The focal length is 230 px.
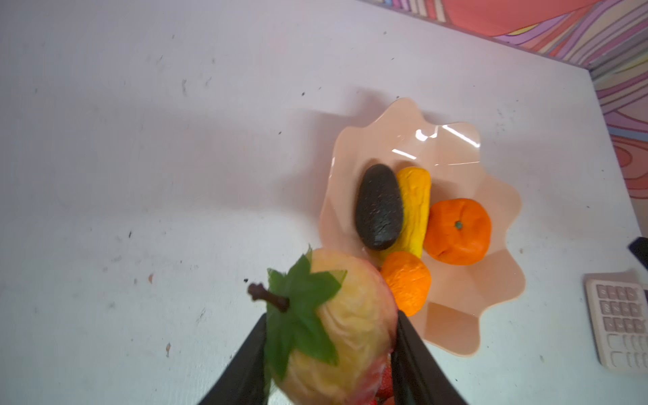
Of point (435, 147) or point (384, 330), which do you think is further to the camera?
point (435, 147)

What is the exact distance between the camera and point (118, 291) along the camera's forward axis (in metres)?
0.211

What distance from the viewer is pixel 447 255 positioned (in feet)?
0.806

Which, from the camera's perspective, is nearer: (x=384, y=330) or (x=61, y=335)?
(x=384, y=330)

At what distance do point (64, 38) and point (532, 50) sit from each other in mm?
811

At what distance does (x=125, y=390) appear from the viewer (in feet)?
0.646

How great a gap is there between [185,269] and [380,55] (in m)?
0.386

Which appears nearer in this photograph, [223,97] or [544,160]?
[223,97]

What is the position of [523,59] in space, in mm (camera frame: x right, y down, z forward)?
(405, -268, 463)

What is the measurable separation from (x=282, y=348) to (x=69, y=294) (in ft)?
0.820

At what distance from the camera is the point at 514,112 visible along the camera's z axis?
0.417 meters

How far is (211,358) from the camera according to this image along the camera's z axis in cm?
21.8

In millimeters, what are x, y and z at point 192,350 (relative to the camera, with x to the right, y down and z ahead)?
(-127, 135, 215)

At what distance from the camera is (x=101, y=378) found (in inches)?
7.66

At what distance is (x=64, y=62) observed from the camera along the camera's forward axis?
0.242 meters

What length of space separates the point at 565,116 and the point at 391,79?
395 millimetres

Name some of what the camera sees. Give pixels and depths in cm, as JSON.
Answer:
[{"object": "close strawberry", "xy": [336, 333], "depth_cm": 7.5}, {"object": "table", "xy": [175, 158], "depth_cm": 24.9}]

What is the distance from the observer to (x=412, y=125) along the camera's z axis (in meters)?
0.285
